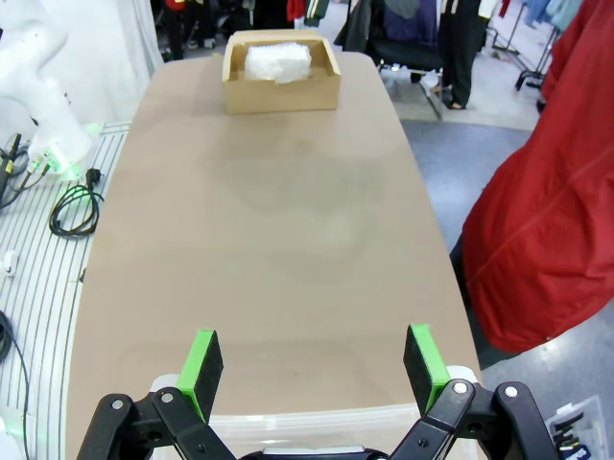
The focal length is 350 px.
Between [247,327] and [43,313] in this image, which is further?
[43,313]

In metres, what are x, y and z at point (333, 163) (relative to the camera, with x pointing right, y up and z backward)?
(0.049, 0.139, -0.639)

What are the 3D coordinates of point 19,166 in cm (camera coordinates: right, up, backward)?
(-89.3, 22.2, -80.0)

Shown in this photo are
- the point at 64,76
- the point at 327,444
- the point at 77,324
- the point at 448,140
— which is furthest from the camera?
the point at 448,140

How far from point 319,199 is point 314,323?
218mm

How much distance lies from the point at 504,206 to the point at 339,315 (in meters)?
0.36

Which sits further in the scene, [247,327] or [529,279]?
[529,279]

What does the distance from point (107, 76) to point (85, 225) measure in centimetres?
140.4

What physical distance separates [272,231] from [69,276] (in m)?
0.48

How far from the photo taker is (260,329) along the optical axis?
0.46 metres

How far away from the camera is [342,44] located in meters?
2.21

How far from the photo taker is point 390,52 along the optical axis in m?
1.90

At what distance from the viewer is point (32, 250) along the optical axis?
0.66 meters

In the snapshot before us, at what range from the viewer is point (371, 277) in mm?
513

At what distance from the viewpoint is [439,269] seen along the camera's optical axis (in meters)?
0.52

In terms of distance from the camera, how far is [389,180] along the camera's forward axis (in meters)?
0.62

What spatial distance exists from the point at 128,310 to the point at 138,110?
19.81 inches

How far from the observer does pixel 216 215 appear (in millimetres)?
565

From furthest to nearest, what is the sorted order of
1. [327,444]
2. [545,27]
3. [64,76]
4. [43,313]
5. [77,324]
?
[545,27] > [64,76] > [43,313] > [77,324] > [327,444]

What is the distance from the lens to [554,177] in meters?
0.44

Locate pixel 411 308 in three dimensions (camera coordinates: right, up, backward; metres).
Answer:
(0.152, -0.103, -0.488)

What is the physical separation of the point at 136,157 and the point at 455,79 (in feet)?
7.40
